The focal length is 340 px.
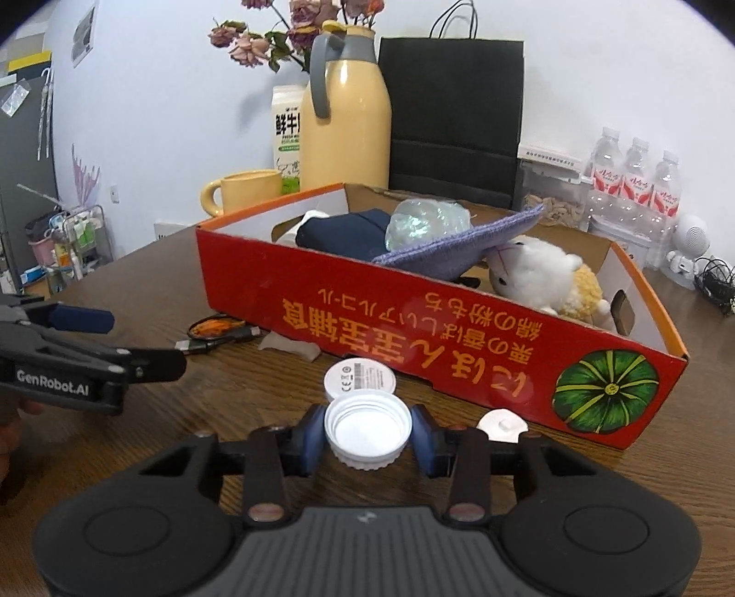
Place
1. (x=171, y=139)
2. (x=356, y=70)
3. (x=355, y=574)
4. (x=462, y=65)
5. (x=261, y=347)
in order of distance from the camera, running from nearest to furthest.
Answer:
(x=355, y=574) → (x=261, y=347) → (x=356, y=70) → (x=462, y=65) → (x=171, y=139)

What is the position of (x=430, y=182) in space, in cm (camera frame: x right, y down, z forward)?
(10.3, -25.1, 53.0)

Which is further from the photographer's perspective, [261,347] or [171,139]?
[171,139]

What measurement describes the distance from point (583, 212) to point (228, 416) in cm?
53.2

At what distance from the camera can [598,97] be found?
398 mm

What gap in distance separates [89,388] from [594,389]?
0.754 feet

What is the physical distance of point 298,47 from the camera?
0.472 metres

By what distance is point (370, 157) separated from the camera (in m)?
0.444

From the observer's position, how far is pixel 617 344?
130mm

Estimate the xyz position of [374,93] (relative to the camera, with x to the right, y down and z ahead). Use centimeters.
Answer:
(0.8, -33.6, 39.7)

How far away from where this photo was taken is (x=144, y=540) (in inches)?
1.57

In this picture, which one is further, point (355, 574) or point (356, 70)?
point (356, 70)

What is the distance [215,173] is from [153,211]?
44.8 centimetres

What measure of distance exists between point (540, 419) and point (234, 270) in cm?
21.8

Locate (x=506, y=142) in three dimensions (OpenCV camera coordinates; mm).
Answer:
(212, -291, 436)

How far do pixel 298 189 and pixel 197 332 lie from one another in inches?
17.37

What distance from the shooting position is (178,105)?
0.794 metres

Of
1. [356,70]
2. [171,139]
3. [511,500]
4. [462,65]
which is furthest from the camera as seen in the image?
[171,139]

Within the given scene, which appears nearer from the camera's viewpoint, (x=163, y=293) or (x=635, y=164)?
(x=163, y=293)

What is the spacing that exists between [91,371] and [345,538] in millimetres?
113

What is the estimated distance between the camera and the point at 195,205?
0.969 m

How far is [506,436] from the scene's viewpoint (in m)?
0.160

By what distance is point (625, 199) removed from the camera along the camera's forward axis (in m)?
0.431
